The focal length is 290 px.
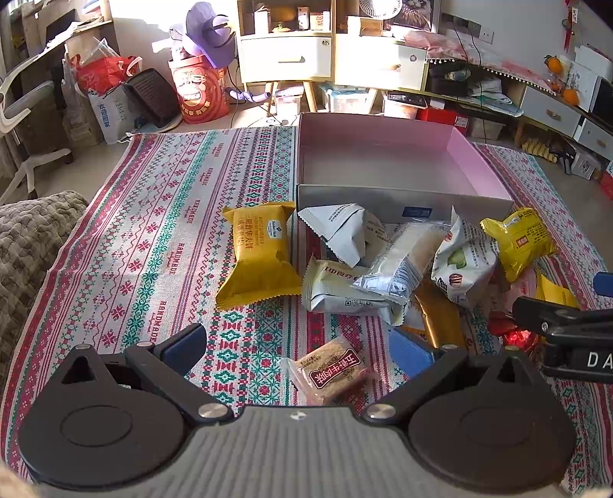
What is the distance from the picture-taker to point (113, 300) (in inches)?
9.37

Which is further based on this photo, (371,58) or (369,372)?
(371,58)

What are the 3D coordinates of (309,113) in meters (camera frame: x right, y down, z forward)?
(0.017, -0.219, 0.381)

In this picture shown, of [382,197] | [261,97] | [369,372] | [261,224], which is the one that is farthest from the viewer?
[261,97]

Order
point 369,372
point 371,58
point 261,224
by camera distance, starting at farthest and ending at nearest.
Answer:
point 371,58, point 261,224, point 369,372

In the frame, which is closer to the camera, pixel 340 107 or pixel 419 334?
pixel 419 334

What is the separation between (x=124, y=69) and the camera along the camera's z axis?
0.988 metres

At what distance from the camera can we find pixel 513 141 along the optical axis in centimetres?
111.9

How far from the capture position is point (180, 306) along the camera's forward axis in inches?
9.31

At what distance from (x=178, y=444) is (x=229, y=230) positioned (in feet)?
0.864

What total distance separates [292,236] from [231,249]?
0.062 meters

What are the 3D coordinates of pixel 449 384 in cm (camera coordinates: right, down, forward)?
(4.7, 3.8, 7.4)

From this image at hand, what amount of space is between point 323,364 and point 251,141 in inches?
14.08

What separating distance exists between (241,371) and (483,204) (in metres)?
0.290

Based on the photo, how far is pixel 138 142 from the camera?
42.4 cm

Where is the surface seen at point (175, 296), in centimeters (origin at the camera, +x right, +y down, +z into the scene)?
(-11.2, 3.1, 24.3)

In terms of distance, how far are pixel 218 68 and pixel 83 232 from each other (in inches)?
43.30

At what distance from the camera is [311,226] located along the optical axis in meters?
0.248

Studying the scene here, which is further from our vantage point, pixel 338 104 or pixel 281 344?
pixel 338 104

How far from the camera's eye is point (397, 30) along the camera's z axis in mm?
888

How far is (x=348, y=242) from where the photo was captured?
0.225 metres

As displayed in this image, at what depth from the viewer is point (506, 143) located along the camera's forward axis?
3.619 ft

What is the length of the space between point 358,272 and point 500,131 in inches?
60.82
